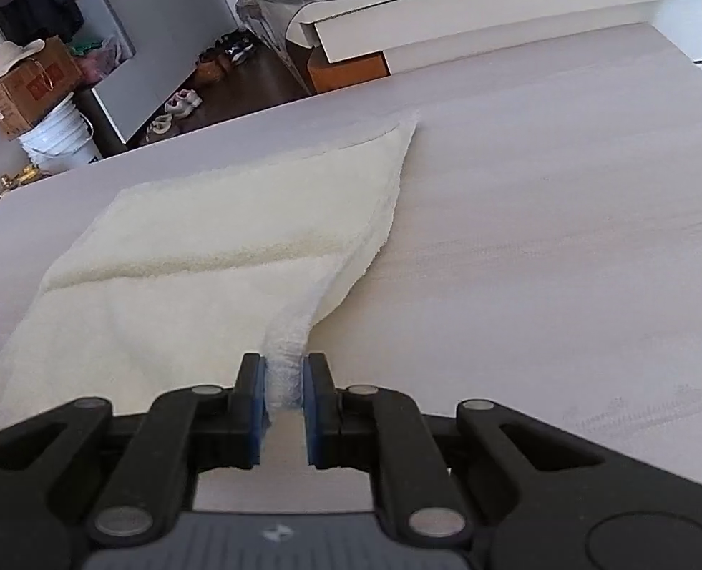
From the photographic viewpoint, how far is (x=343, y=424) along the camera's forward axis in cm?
9.5

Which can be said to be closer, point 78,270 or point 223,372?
point 223,372

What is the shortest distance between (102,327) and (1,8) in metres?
2.432

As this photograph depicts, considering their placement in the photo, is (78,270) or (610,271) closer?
(610,271)

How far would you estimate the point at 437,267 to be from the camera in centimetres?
24.4

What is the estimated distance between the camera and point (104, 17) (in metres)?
2.078

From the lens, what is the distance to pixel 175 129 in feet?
7.640

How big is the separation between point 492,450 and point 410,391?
0.123 meters

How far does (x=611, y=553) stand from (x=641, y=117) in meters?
0.295

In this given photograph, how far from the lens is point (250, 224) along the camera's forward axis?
315 millimetres

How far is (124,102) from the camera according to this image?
7.190ft

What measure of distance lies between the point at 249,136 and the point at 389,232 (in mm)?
218

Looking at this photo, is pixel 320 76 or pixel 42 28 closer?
pixel 320 76

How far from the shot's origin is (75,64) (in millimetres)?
1946

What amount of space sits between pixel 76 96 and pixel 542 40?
218.8cm

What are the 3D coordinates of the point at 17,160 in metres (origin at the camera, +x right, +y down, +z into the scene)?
(-1.420, -0.521, 1.907)

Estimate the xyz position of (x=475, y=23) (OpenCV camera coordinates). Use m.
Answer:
(0.110, -0.215, 0.400)

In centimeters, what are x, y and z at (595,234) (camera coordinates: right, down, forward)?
(11.3, -2.1, 22.4)

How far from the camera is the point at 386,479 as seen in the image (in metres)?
0.067

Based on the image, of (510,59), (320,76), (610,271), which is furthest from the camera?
(320,76)

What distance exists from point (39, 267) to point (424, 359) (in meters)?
0.341

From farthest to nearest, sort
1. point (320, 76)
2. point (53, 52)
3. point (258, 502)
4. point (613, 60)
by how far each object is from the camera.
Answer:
point (53, 52) > point (320, 76) > point (613, 60) > point (258, 502)

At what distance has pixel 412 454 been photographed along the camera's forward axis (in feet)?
0.243
